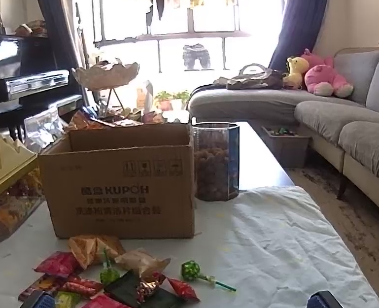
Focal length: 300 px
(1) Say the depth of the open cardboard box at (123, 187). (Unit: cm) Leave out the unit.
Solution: 42.3
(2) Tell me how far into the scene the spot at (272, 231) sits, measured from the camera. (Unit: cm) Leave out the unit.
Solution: 46.2
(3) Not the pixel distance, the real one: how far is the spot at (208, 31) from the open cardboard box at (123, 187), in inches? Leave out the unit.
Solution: 165.4
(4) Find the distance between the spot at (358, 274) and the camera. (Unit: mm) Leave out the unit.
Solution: 343
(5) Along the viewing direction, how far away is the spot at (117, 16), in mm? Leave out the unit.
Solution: 4085
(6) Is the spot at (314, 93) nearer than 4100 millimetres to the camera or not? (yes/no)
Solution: yes
